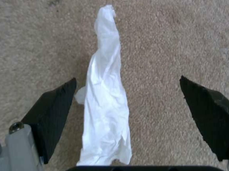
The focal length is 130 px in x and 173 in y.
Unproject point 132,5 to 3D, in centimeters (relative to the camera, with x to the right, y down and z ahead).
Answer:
(2.7, -8.8, 18.3)

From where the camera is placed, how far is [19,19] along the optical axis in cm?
16.6

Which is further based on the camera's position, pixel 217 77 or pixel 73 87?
pixel 217 77

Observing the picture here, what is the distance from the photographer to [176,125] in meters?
0.17

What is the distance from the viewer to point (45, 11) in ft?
0.56

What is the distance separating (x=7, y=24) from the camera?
165mm

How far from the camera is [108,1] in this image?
0.18 m

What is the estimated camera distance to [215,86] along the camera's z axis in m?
0.18

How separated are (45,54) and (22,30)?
3.6 centimetres

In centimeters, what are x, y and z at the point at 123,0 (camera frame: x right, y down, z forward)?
(1.4, -9.2, 18.2)

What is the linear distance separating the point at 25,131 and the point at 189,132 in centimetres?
18.8

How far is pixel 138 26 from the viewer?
0.595 ft

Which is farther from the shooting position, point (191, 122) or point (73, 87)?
point (191, 122)

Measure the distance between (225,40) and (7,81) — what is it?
312 mm

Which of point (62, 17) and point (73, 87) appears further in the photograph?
point (62, 17)

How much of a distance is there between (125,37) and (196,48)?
0.11 meters

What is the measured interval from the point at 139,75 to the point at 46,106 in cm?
12.3

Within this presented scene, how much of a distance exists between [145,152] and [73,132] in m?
0.10

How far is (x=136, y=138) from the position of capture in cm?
16.9

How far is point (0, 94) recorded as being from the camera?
158mm

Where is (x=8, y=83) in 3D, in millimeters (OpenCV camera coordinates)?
(-129, -2, 160)
